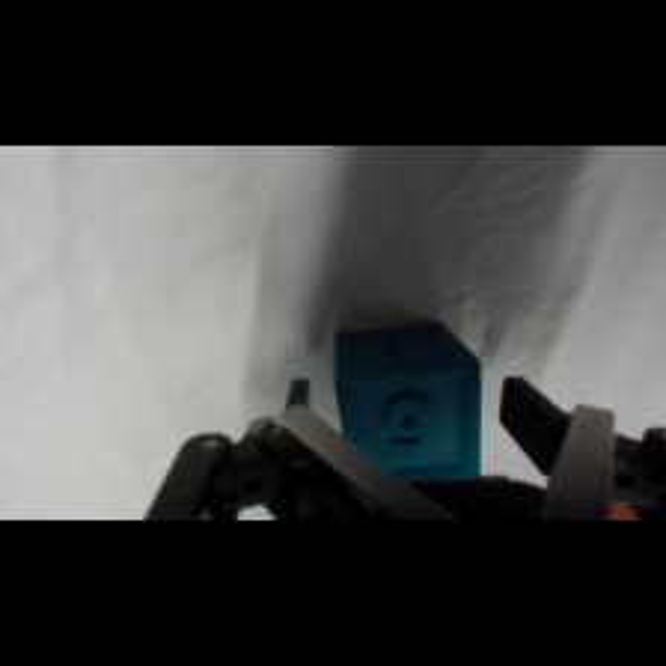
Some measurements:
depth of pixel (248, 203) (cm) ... 17
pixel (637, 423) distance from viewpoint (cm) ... 20
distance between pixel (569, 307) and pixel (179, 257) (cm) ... 20
